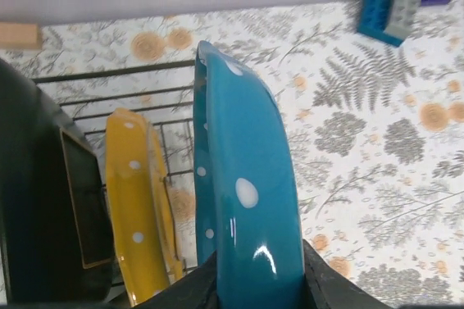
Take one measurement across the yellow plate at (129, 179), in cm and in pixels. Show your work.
Real size ≈ 2.7 cm
Opposite edges: (110, 209), (154, 203)
Apparent size = √((154 − 110)² + (209 − 203)²) = 44 px
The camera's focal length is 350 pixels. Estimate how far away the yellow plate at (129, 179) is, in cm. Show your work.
Distance = focal length × real size ÷ apparent size = 350 × 2.7 ÷ 44 = 21.5 cm
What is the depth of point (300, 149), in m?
0.449
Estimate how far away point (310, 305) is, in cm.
8.5
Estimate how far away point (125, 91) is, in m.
0.424
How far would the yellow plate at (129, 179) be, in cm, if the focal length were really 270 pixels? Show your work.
Distance = focal length × real size ÷ apparent size = 270 × 2.7 ÷ 44 = 16.6 cm
